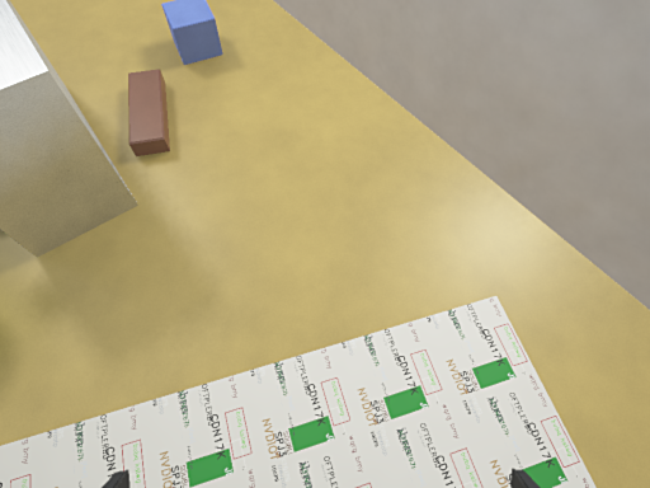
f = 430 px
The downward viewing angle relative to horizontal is 62°.
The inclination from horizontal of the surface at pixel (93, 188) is 90°.
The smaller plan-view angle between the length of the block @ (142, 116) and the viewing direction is 15°.
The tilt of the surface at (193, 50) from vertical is 0°.
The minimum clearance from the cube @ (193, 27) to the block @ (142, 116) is 25 millimetres.
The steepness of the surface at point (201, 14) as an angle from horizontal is 1°.
